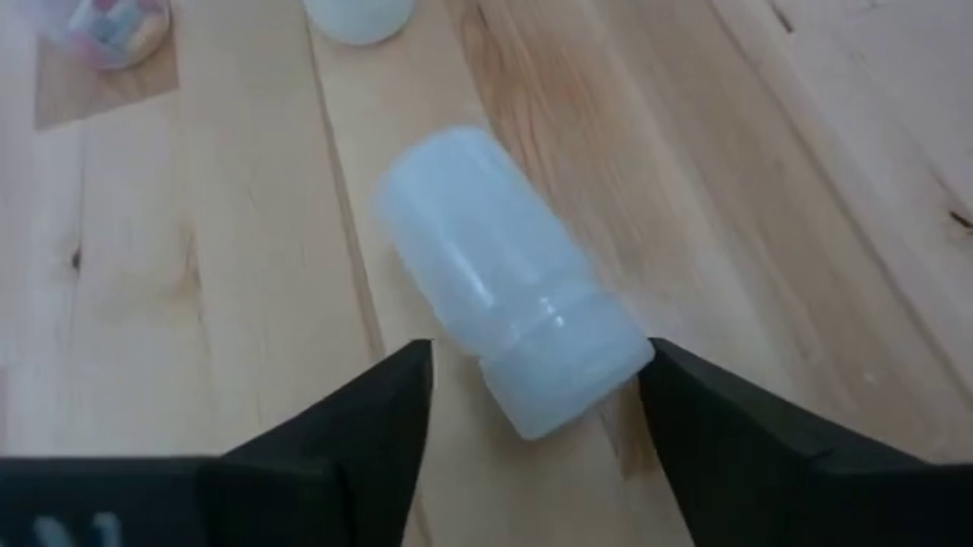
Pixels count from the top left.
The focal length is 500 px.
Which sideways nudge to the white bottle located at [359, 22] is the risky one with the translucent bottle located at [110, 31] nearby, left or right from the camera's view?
left
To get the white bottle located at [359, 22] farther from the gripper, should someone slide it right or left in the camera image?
left
